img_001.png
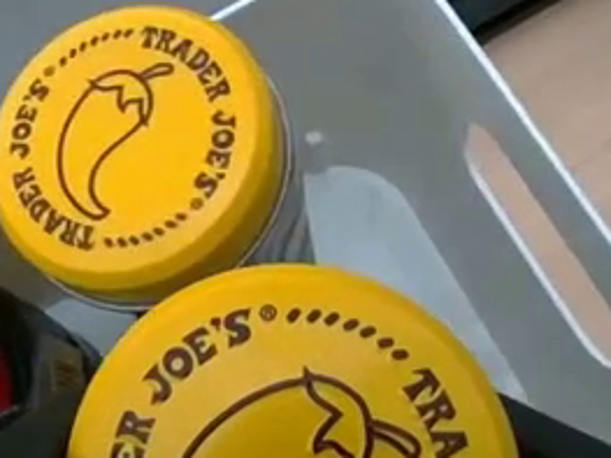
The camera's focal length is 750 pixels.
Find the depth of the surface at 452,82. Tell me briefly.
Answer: That's 0.166 m.
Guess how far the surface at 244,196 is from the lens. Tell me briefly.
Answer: It's roughly 0.110 m from the lens.
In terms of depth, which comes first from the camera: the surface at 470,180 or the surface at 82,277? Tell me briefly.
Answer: The surface at 82,277 sits closer.
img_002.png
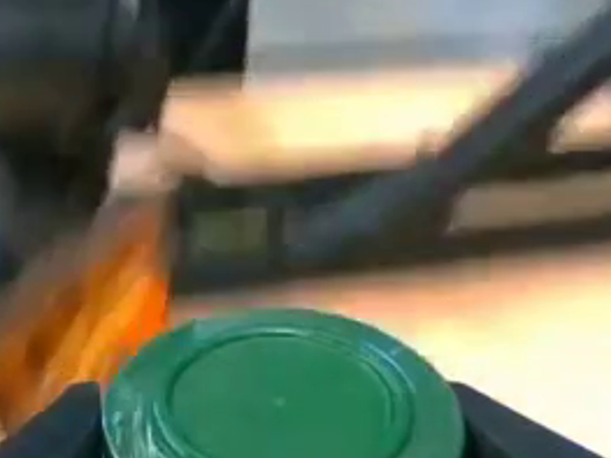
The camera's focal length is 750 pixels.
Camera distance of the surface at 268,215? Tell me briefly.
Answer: Its depth is about 0.354 m.
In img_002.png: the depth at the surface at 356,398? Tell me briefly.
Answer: It's 0.089 m away.
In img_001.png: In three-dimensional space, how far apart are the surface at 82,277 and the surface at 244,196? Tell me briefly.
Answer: About 0.027 m, straight-line.
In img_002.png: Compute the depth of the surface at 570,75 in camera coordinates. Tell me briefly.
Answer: Depth: 0.318 m.
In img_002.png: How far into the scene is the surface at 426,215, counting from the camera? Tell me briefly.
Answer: Somewhere near 0.331 m.
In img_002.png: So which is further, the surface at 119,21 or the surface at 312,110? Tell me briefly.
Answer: The more distant is the surface at 312,110.
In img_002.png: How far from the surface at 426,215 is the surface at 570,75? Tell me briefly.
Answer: approx 0.076 m
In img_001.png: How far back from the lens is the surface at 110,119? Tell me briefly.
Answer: 0.116 m, roughly.
